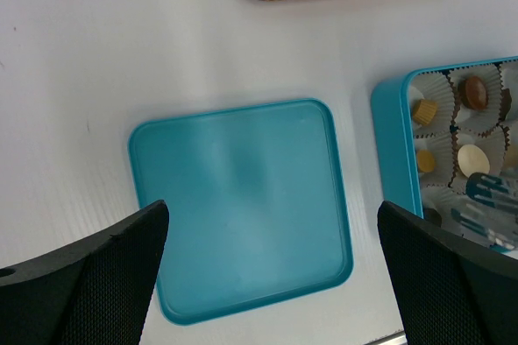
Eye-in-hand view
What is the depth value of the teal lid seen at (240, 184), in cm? 31.8
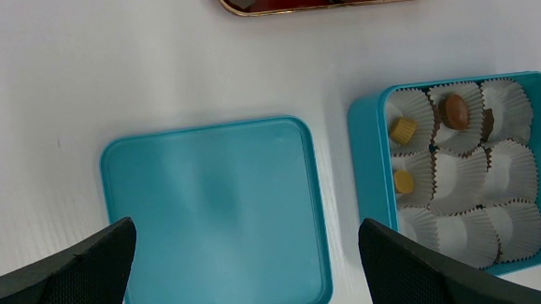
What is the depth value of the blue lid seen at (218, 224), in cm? 32.9
